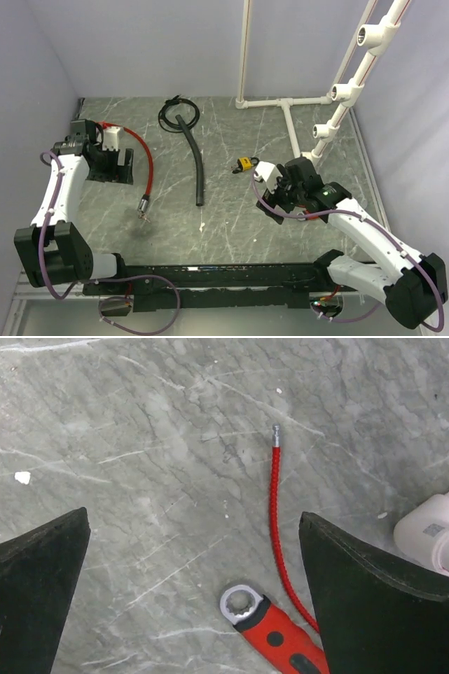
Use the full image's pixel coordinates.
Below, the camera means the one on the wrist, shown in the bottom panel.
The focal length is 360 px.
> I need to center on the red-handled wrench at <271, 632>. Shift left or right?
right
